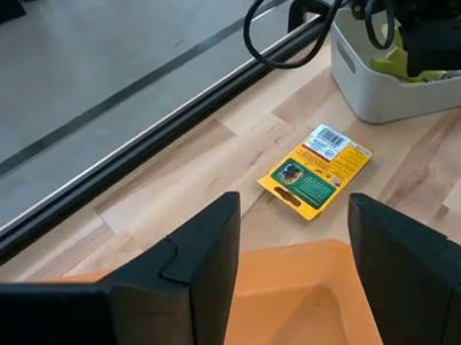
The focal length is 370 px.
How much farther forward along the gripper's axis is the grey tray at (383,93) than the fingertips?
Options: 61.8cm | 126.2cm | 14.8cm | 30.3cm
30.3cm
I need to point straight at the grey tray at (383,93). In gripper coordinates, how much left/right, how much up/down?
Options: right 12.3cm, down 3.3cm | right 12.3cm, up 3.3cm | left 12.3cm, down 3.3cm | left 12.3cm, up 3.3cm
right 12.3cm, down 3.3cm
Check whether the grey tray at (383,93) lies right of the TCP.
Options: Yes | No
Yes
